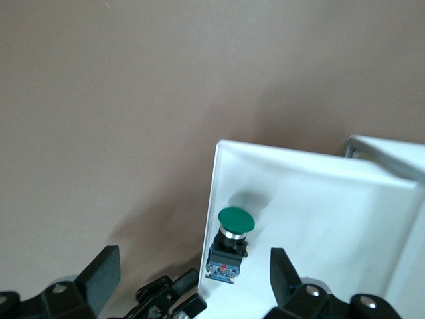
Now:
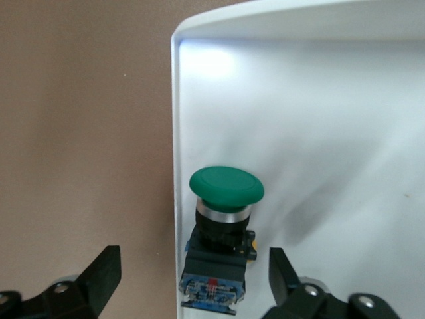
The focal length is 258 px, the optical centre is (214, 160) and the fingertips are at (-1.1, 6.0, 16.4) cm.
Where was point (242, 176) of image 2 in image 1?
[245, 216]
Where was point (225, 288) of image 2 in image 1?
[229, 270]
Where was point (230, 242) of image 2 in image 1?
[235, 248]
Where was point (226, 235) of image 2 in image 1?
[233, 244]
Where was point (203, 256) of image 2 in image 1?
[220, 253]
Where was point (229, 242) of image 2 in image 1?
[235, 248]
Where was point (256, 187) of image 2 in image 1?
[251, 223]
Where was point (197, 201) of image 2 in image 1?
[220, 225]
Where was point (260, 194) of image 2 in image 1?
[252, 227]
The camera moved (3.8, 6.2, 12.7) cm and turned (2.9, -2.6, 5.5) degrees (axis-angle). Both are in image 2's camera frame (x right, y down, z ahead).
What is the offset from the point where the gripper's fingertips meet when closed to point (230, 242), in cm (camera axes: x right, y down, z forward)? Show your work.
Same point in image 1: (235, 248)
Lens distortion: small
Corrected for the turn = (235, 248) rotated by (-2.9, 2.6, -5.5) degrees = (257, 260)
Disparity in x = 257 − 230 = 27 px
Pixels from centre = 257 − 214 = 43 px
Depth = (focal length × move right − pixels from centre × move ahead) ÷ disparity = (258 × 3.8 − 43 × 12.7) ÷ 27 = (980.4 − 546.1) ÷ 27 = 434.3 ÷ 27 = 16.1 cm
Right of the camera = (x − centre x) × depth ÷ focal length = (230 − 214) × 16.1 ÷ 258 = 1.0 cm
Down from the camera = (y − centre y) × depth ÷ focal length = (242 − 160) × 16.1 ÷ 258 = 5.1 cm
Offset = (right, down, depth) − fingertips = (1.0, 5.1, 16.1) − (-1.1, 6.0, 16.4) = (2.1, -0.9, -0.3) cm
Between the fingers? maybe
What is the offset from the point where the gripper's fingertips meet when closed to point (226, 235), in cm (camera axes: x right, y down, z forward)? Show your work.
Same point in image 1: (233, 244)
Lens distortion: small
Corrected for the turn = (233, 244) rotated by (-2.9, 2.6, -5.5) degrees = (254, 256)
Disparity in x = 254 − 226 = 28 px
Pixels from centre = 254 − 214 = 40 px
Depth = (focal length × move right − pixels from centre × move ahead) ÷ disparity = (258 × 3.8 − 40 × 12.7) ÷ 28 = (980.4 − 508) ÷ 28 = 472.4 ÷ 28 = 16.9 cm
Right of the camera = (x − centre x) × depth ÷ focal length = (226 − 214) × 16.9 ÷ 258 = 0.8 cm
Down from the camera = (y − centre y) × depth ÷ focal length = (235 − 160) × 16.9 ÷ 258 = 4.9 cm
Offset = (right, down, depth) − fingertips = (0.8, 4.9, 16.9) − (-1.1, 6.0, 16.4) = (1.9, -1.1, 0.5) cm
Between the fingers? maybe
